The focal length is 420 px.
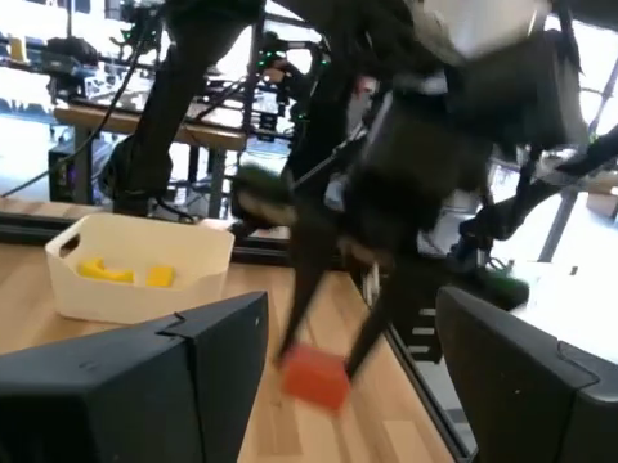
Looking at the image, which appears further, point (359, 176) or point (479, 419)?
point (359, 176)

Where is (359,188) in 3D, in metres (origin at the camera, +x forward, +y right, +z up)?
(0.229, 0.028, 0.024)

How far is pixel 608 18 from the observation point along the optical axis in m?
4.392

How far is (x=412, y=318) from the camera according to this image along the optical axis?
8.93 inches

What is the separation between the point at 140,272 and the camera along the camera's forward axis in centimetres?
57.9

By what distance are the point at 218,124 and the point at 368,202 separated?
177.9 centimetres

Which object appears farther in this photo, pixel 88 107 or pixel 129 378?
pixel 88 107

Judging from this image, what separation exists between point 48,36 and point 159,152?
11.665 ft

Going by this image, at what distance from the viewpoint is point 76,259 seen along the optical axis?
1.705 feet

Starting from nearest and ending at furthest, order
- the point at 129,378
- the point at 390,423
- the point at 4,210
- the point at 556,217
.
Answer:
the point at 129,378, the point at 390,423, the point at 4,210, the point at 556,217

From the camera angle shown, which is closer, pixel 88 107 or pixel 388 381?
pixel 388 381

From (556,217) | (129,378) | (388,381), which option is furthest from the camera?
(556,217)

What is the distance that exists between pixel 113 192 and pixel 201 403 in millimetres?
607

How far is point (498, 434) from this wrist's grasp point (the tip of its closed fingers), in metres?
0.044

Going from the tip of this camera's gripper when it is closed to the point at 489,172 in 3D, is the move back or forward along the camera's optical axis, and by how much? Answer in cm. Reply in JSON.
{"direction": "forward", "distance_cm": 9.7}

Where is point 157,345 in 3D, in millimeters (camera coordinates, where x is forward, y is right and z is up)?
(61, -22, -17)

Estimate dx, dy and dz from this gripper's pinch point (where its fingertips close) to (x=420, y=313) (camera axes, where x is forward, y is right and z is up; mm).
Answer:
(120, 50, -25)

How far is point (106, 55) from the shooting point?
3356 millimetres

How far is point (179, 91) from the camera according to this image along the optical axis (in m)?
0.528

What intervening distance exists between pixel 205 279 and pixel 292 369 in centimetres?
28.2

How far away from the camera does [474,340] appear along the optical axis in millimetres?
84

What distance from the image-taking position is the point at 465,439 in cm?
40.1

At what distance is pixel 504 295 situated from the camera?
22.4 cm

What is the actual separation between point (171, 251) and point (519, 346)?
1.825 ft

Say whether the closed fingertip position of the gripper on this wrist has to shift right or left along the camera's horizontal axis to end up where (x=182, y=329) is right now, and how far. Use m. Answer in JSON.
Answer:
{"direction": "left", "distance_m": 0.033}

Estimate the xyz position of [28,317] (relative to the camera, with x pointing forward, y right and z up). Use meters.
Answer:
(0.460, -0.310, -0.095)

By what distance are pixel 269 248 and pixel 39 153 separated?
143.00 inches
